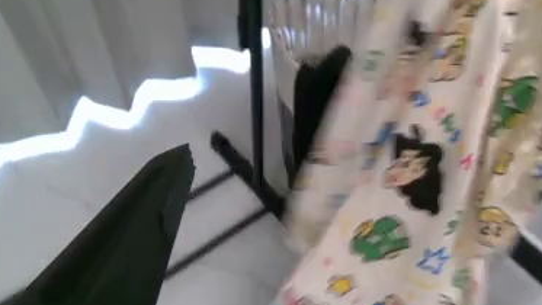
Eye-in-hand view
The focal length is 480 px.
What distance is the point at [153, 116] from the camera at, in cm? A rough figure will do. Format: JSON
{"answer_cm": 132}
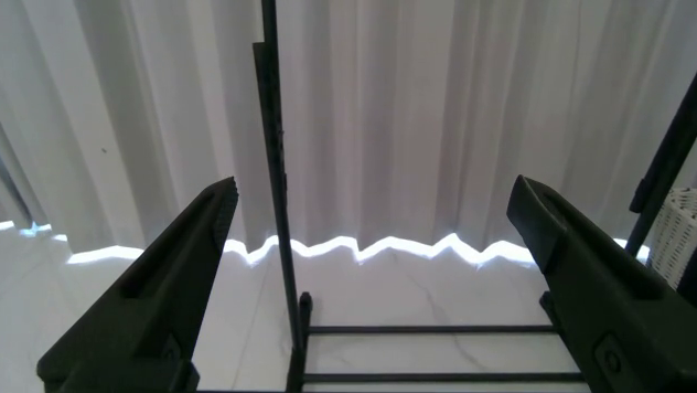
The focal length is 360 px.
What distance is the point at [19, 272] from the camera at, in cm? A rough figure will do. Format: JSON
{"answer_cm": 114}
